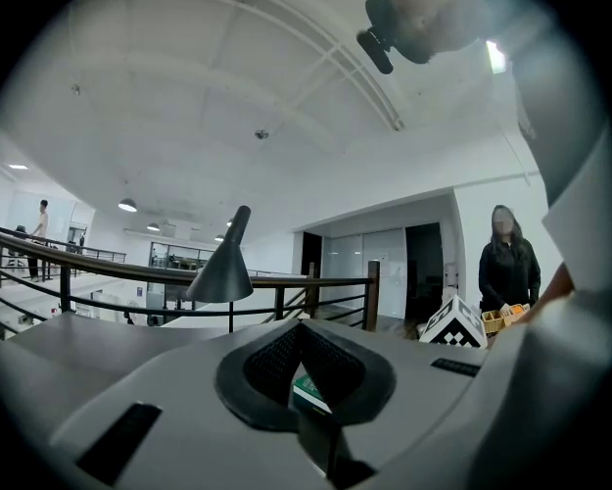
I want to know how far pixel (278,251) is from the camera.
Its depth is about 4.49 meters.

How far is pixel (272,122) from where the picture was taken?
About 2.20 meters from the camera.

What's the distance from my viewpoint to pixel (226,131)?
2.25 meters.

